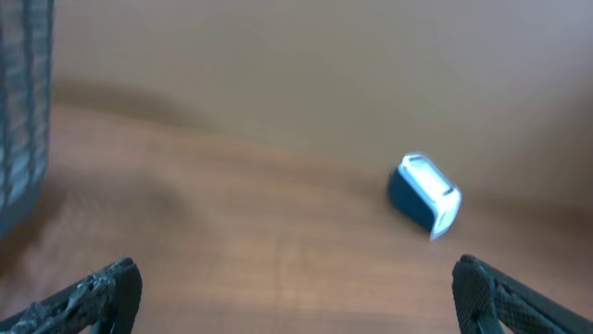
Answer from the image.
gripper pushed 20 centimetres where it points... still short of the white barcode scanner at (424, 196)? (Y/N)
Y
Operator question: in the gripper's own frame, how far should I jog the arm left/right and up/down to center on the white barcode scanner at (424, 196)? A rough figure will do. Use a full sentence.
Aligning the claw with the white barcode scanner at (424, 196) in the gripper's own frame takes 8 inches right and 7 inches down.
